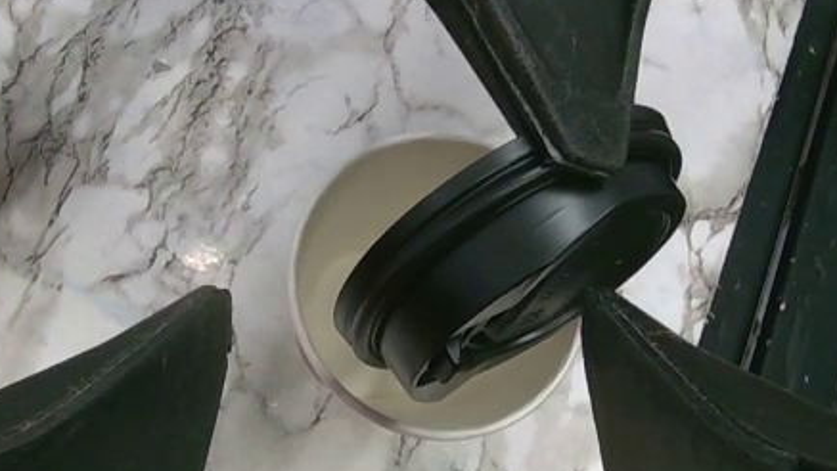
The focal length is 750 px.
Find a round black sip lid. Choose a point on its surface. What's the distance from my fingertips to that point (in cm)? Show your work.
Where the fingertips would meet: pixel (403, 308), depth ≈ 14.9 cm
Round black sip lid: pixel (493, 263), depth ≈ 13.9 cm
Forward = object depth - fingertip depth = 13.9 - 14.9 = -1.0 cm
Right of the fingertips ≈ 1.7 cm
Down from the fingertips ≈ -1.0 cm
Total distance = sqrt(forward^2 + right^2 + down^2) = sqrt((-1.0)^2 + 1.7^2 + (-1.0)^2) = 2.2 cm
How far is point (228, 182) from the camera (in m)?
0.313
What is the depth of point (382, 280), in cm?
14.5
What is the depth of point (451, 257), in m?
0.141
